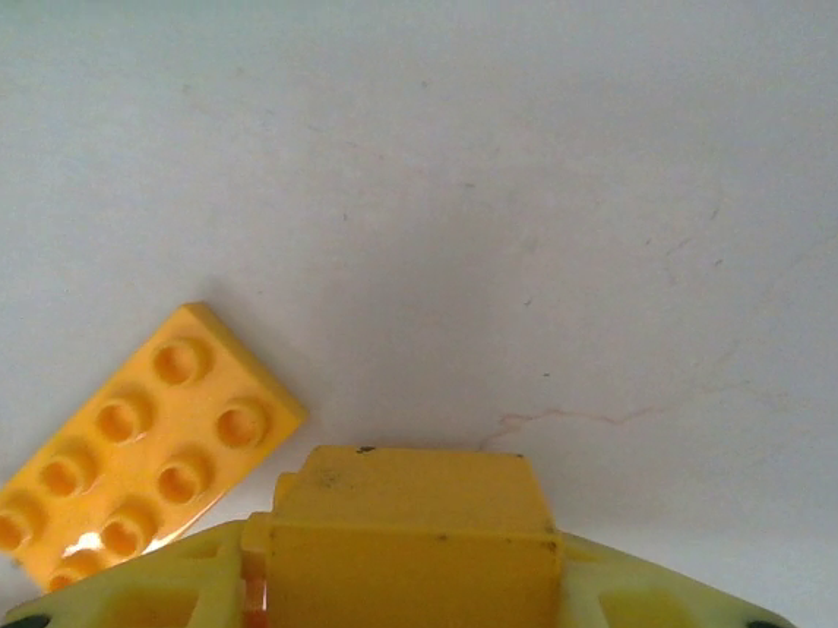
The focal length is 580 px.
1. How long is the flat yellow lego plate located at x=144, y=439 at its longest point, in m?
It comes to about 0.064 metres.
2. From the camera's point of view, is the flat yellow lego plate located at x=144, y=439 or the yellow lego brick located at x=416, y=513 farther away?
The flat yellow lego plate sits farther back.
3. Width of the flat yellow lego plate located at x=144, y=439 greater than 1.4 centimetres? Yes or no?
yes
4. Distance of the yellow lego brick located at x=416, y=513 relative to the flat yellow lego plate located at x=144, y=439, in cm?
Straight line: 6.0 centimetres.
